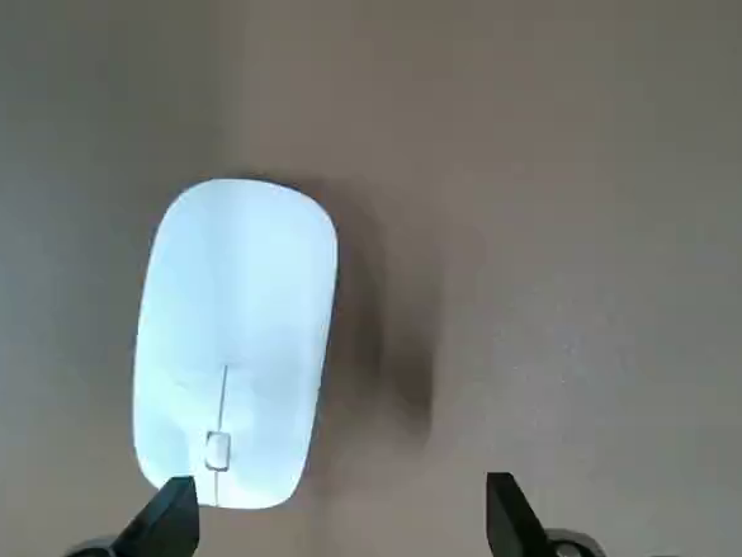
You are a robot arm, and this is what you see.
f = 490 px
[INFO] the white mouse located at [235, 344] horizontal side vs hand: Left.
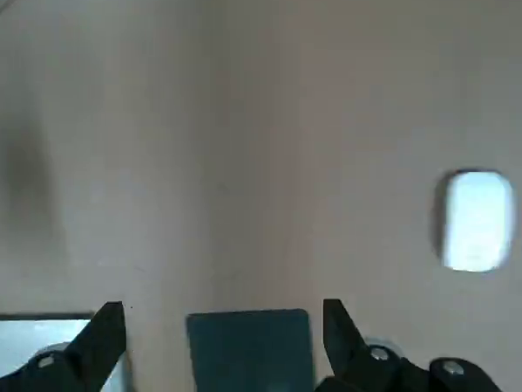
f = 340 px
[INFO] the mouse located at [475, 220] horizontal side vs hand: Right.
